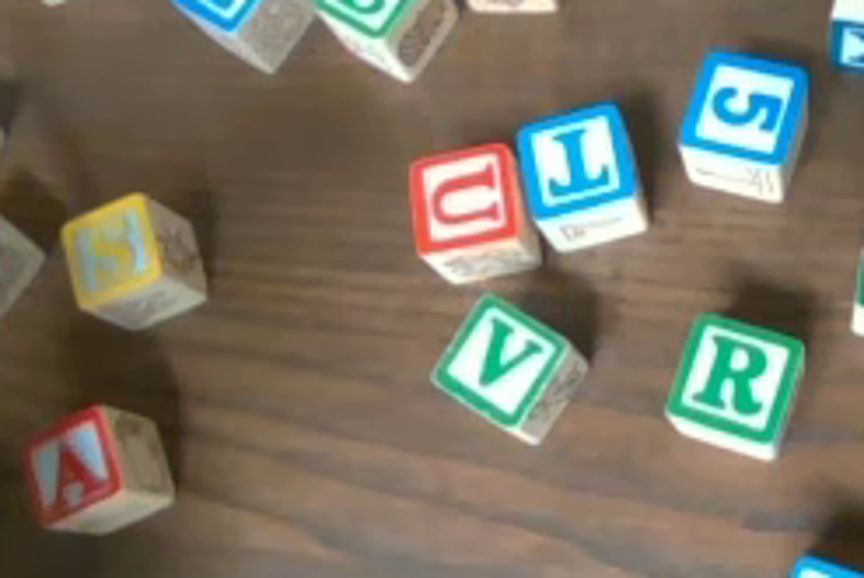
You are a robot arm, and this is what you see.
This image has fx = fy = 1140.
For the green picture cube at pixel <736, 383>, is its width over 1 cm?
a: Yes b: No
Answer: a
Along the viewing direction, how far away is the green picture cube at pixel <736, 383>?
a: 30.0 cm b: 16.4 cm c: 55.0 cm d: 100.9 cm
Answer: a
